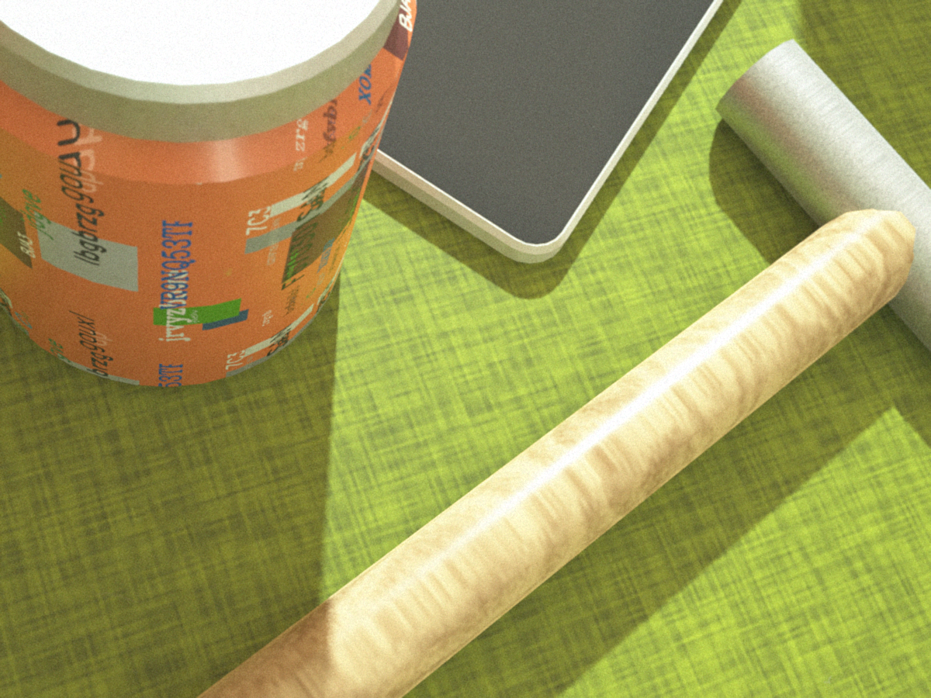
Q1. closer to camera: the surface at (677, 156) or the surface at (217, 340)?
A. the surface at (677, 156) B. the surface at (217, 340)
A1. B

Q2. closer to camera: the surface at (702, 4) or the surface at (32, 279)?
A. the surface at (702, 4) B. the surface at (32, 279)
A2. B

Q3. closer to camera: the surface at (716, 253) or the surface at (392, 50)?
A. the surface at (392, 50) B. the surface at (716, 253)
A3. A

